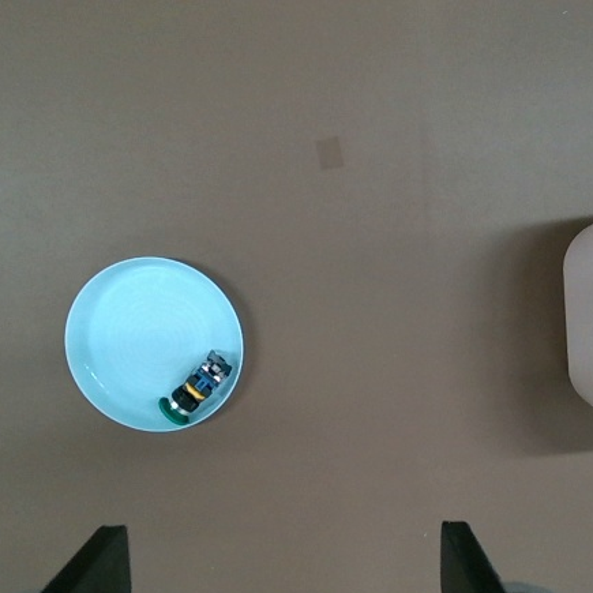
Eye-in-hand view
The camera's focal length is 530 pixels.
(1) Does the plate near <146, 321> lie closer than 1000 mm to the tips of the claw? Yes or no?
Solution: Yes
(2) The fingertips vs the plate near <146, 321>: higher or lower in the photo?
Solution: Lower
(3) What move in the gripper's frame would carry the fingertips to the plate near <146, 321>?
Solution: 176 mm to the left / 40 mm up / 400 mm forward
